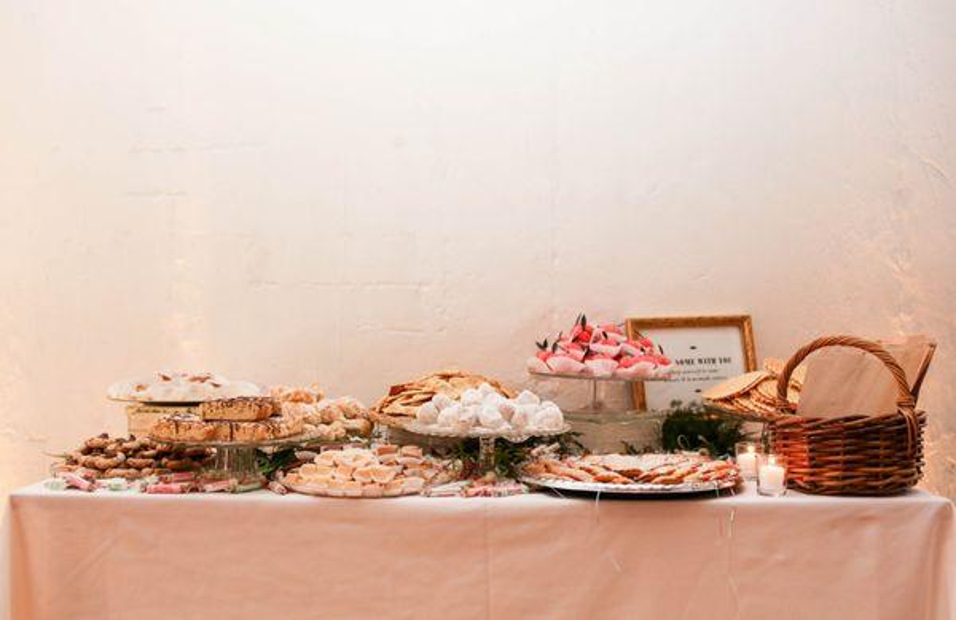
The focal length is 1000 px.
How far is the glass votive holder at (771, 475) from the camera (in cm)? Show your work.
Edges: (771, 454), (771, 496)
Real span ≈ 10.3 cm
Span in the image = 496 - 454 = 42 px
Depth = focal length × real span / span in the image = 1000 × 10.3 / 42 = 245.2 cm
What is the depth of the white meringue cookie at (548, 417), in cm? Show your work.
Edges: (532, 419), (564, 419)
Real span ≈ 8.1 cm
Span in the image = 564 - 532 = 32 px
Depth = focal length × real span / span in the image = 1000 × 8.1 / 32 = 253.1 cm
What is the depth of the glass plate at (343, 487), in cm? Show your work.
Edges: (285, 489), (424, 487)
Real span ≈ 34.0 cm
Span in the image = √((424 - 285)² + (489 - 487)²) = 139 px
Depth = focal length × real span / span in the image = 1000 × 34.0 / 139 = 244.6 cm
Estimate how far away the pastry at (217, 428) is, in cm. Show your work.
Edges: (151, 429), (304, 432)
Real span ≈ 38.0 cm
Span in the image = √((304 - 151)² + (432 - 429)²) = 153 px
Depth = focal length × real span / span in the image = 1000 × 38.0 / 153 = 248.4 cm
